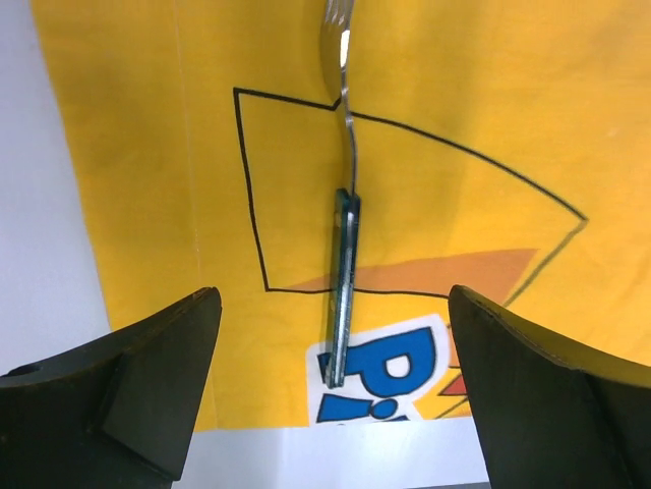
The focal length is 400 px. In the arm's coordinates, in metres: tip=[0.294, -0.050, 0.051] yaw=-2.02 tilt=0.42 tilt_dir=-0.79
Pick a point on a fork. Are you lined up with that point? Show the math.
Fork: pixel (346, 260)
Going straight down, the gripper lands at: (322, 251)
Gap right in the image ≈ 0.010 m
Gap up in the image ≈ -0.001 m
Image right, in the arm's axes = (cos(yaw), sin(yaw)) = (cos(-2.02), sin(-2.02)) = (-0.434, -0.901)
Image up, in the arm's axes = (-sin(yaw), cos(yaw)) = (0.901, -0.434)
Move = gap right × image right + gap up × image up = 0.010 × (-0.434, -0.901) + (-0.001) × (0.901, -0.434) = (-0.005, -0.009) m
New position = tip + move = (0.294, -0.050) + (-0.005, -0.009) = (0.289, -0.059) m
Length of the move = √((-0.005)² + (-0.009)²) = 0.010 m
Lined up (within 0.02 m)? 0.010 < 0.02, so yes
